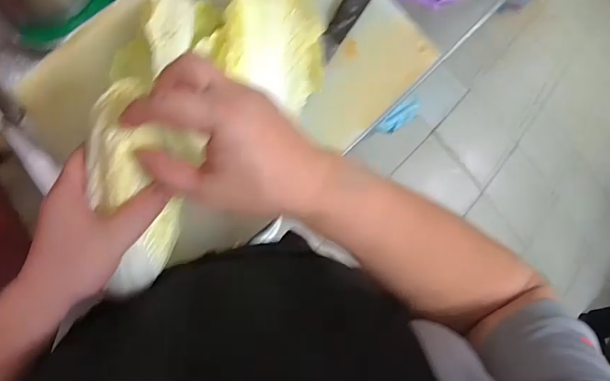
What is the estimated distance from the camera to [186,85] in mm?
278

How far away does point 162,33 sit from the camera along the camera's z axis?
0.42 meters

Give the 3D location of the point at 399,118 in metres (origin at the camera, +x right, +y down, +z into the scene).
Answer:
(0.258, -0.190, 1.155)

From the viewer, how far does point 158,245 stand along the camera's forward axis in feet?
1.08

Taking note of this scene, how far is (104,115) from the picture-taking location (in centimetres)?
29.6

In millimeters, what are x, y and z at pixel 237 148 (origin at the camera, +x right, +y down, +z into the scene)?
(-41, -26, 264)

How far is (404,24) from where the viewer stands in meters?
0.63

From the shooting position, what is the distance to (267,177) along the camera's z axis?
27.4 cm

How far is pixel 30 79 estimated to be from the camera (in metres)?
0.46

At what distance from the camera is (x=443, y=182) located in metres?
1.48

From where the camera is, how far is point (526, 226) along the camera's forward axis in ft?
5.01

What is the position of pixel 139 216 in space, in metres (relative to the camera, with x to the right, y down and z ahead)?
(-0.117, 0.019, 0.296)

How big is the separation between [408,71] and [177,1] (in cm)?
36.1
